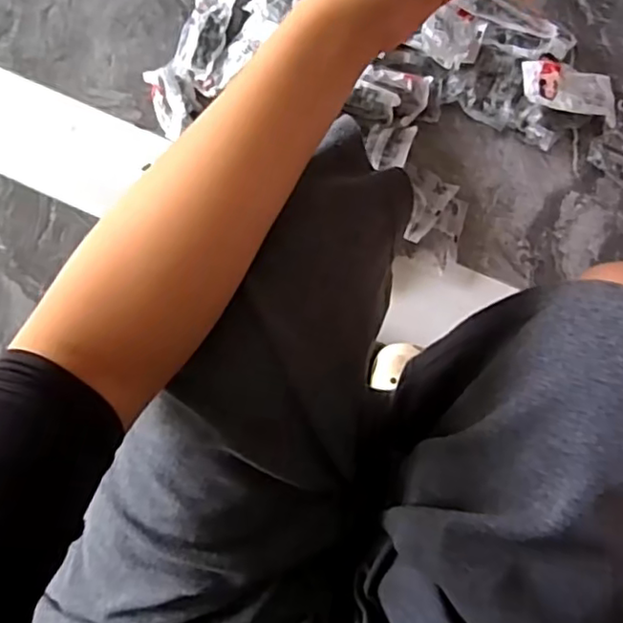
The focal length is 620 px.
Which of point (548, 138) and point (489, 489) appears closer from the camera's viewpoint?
point (489, 489)

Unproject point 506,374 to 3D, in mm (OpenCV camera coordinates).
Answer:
(113, 34, 350)

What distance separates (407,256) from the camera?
75.5 cm

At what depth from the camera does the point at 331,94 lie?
0.985 ft

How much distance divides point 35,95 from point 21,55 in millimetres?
66

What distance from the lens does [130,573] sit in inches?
15.50

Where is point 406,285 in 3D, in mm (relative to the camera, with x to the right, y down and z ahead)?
(120, -35, 753)

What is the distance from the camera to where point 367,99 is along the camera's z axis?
2.481 feet

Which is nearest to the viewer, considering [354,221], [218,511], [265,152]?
[265,152]

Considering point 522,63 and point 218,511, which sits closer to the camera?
point 218,511

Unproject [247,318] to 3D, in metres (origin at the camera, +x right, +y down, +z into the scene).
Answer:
(-0.031, 0.001, 0.325)

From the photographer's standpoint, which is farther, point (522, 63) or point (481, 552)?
point (522, 63)

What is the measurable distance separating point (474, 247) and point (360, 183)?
0.472 metres

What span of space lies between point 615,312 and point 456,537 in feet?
0.469

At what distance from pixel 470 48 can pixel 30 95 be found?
23.72 inches

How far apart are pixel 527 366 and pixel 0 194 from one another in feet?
2.413

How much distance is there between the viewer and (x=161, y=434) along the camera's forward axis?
362mm

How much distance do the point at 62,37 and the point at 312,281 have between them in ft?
2.411

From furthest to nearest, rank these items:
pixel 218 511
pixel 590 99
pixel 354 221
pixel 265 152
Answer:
pixel 590 99 > pixel 218 511 > pixel 354 221 > pixel 265 152

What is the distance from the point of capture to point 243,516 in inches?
14.69

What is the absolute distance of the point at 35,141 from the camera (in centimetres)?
83.7

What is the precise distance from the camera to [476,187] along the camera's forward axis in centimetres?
77.8

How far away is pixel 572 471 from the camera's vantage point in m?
0.307
